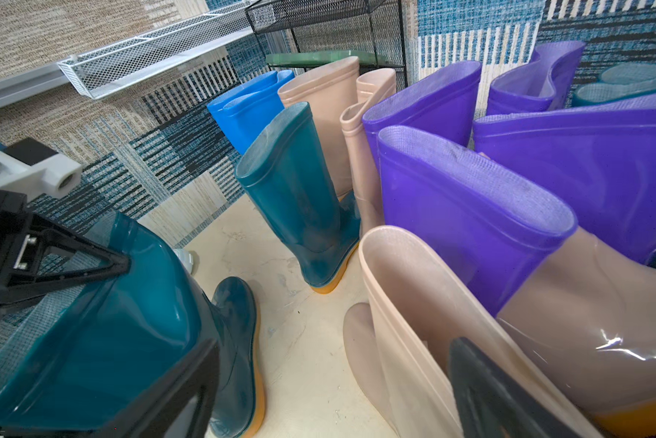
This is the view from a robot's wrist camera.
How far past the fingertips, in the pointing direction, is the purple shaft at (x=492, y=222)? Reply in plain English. Looking down the gripper's axis, the fingertips are behind the purple shaft at (x=492, y=222) by 89mm.
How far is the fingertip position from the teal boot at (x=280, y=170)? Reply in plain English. The gap from the gripper tips to the teal boot at (x=280, y=170) is around 236mm.
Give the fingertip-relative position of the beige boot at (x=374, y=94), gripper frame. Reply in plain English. Relative to the gripper's fingertips, the beige boot at (x=374, y=94) is positioned 48mm to the right, 72mm up and 285mm forward.
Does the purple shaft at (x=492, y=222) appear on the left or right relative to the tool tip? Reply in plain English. To reach the purple shaft at (x=492, y=222), the hand has to go right.
